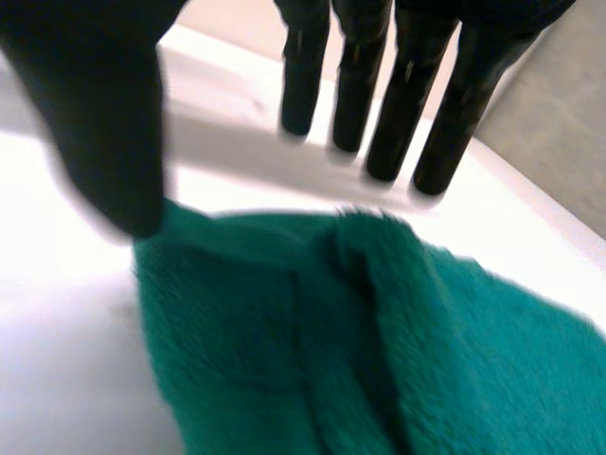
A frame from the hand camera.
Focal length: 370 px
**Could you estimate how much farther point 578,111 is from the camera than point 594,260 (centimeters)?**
approximately 18.7 centimeters

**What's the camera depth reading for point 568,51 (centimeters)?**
approximately 68.0 centimeters

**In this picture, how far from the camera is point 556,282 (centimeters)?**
approximately 34.7 centimeters

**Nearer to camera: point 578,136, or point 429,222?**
point 429,222

